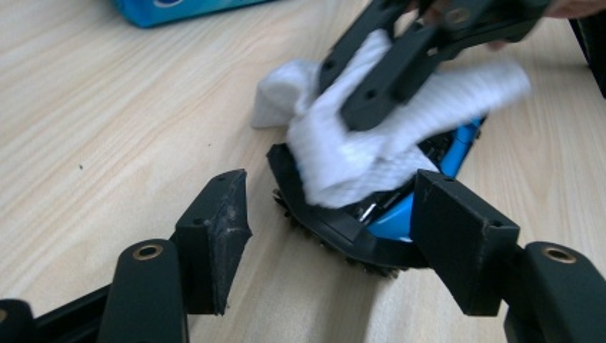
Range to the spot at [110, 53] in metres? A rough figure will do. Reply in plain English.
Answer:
I'd estimate 0.18 meters.
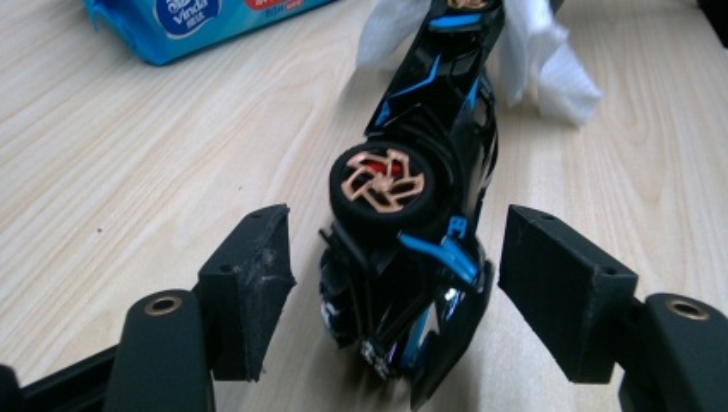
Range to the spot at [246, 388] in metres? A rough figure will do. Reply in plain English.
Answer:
I'd estimate 0.11 meters.
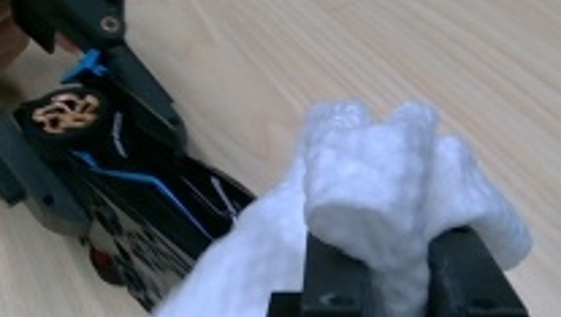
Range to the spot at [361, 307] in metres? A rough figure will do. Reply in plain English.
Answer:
I'd estimate 0.07 meters.
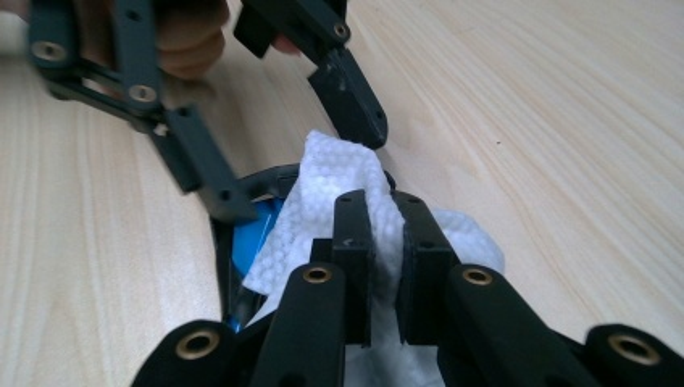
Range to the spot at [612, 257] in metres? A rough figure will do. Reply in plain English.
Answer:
I'd estimate 0.15 meters.
